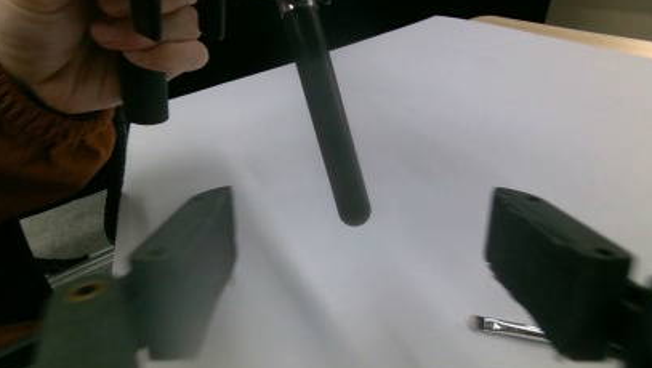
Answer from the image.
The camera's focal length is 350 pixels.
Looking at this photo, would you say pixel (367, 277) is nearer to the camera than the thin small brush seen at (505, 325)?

No.

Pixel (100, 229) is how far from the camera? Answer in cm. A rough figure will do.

138 cm.

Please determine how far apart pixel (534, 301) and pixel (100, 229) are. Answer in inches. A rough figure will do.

64 in.

